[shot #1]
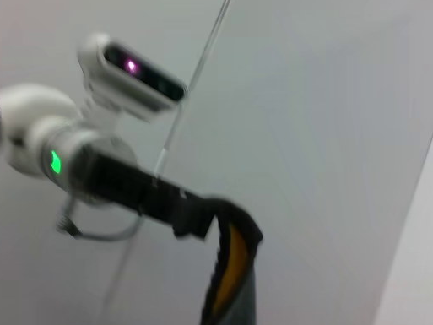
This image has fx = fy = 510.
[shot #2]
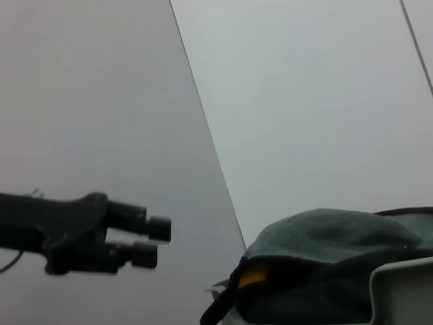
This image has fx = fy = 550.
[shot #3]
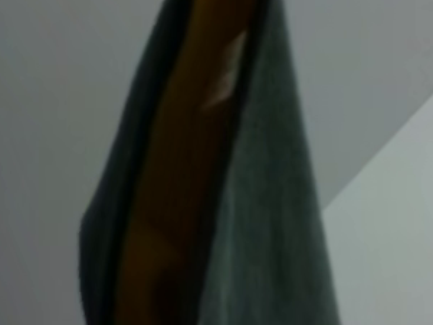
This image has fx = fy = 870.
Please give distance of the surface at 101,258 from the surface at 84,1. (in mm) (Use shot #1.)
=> Approximately 324 mm.
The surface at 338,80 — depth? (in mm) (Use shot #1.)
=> 715 mm.
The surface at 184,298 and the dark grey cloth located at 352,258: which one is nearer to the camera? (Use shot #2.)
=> That's the dark grey cloth located at 352,258.
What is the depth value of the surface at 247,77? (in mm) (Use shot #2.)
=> Depth: 778 mm.
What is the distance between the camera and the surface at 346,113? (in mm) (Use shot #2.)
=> Around 671 mm.
